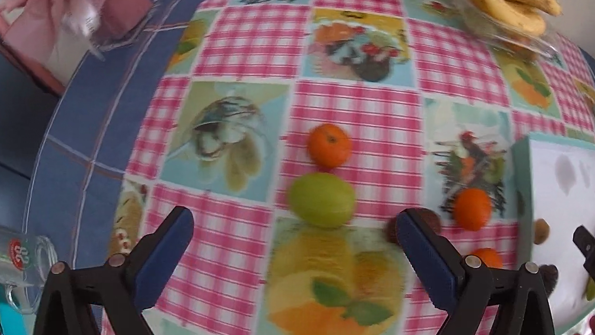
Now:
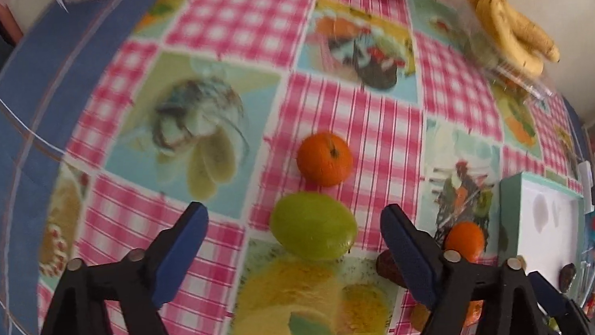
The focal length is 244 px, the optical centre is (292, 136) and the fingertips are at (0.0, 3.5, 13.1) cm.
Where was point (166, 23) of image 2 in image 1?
[192, 58]
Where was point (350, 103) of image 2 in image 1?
[349, 98]
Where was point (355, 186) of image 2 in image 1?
[362, 167]
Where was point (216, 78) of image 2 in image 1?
[238, 97]
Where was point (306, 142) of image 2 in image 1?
[312, 135]
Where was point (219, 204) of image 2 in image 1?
[250, 193]
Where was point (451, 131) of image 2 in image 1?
[451, 105]
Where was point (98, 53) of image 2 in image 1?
[139, 91]
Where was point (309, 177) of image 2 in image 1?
[317, 162]
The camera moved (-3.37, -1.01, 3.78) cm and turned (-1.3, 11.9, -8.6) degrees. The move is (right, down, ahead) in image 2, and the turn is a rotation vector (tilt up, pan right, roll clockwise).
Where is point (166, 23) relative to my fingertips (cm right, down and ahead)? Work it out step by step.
Match in image 1: (192, 58)
Lens distortion: too large to triangulate
Depth by eye ≈ 19.9 cm
Right of the camera ≈ -12.5 cm
Down from the camera ≈ -11.2 cm
Offset = (right, down, depth) − fingertips = (-12.5, -11.2, 19.9) − (0.0, 3.5, 13.1) = (-12.5, -14.7, 6.8) cm
Would closing now pinch that exact spot? no
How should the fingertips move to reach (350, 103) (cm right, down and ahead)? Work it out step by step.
Match in image 1: (349, 98)
Lens distortion: small
Without the rotation = (349, 98) rotated by (1.3, -11.9, 8.6) degrees = (303, 98)
Shift in x = 303 − 350 = -47 px
Pixels from centre = 303 − 292 = 11 px
Depth = (focal length × move right − pixels from centre × move ahead) ÷ shift = (244 × (-3.37) − 11 × 3.78) ÷ (-47) = (-822.28 − 41.58) ÷ (-47) = -863.86 ÷ (-47) = 18.4 cm
Right of the camera ≈ 4.5 cm
Down from the camera ≈ -2.6 cm
Offset = (right, down, depth) − fingertips = (4.5, -2.6, 18.4) − (0.0, 3.5, 13.1) = (4.5, -6.1, 5.3) cm
Would closing now pinch that exact spot? no
